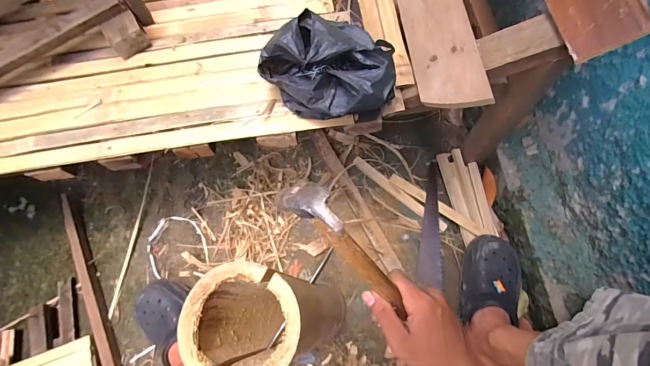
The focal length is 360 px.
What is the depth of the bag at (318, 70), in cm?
56.9
